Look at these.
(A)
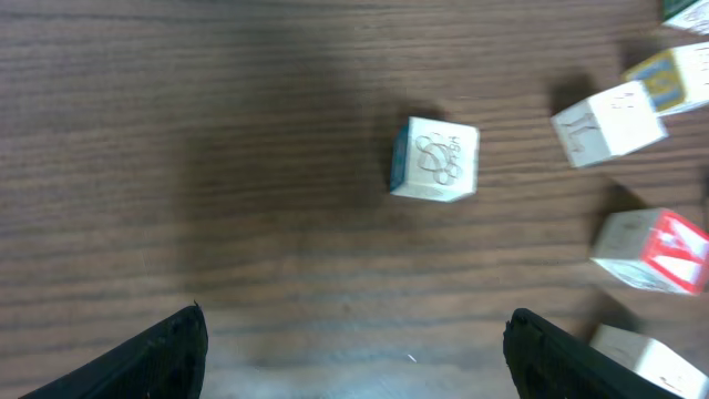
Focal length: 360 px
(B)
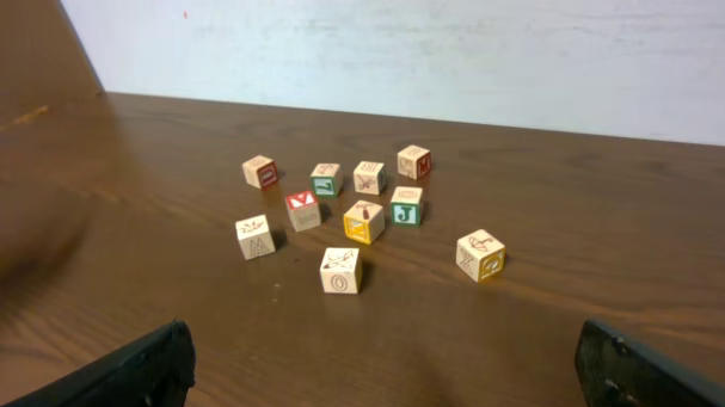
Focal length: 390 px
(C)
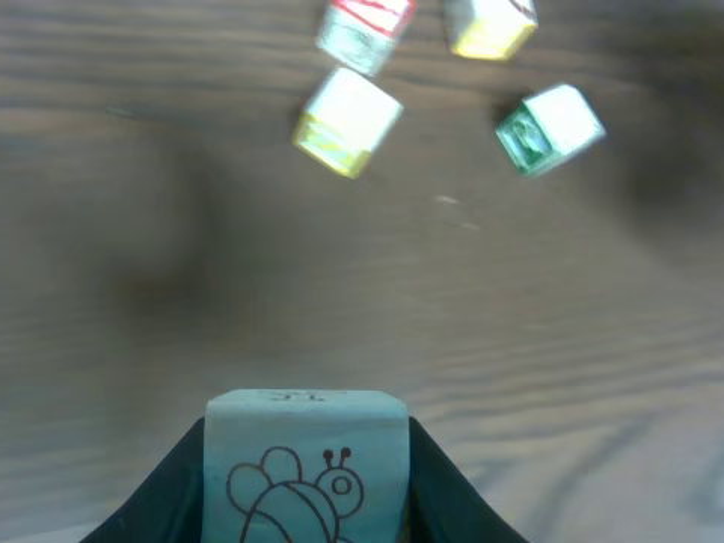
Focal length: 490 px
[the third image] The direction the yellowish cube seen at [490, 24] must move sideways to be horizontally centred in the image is left.
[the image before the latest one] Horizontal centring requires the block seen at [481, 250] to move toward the left.
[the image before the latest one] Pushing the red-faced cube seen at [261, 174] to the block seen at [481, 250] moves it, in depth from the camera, closer
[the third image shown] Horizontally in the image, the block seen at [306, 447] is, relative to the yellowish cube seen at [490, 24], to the left.
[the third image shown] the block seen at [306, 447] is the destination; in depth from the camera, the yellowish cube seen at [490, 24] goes closer
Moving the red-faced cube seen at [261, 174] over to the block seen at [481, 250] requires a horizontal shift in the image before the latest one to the right.
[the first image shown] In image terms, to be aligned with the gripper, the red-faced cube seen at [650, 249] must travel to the left.
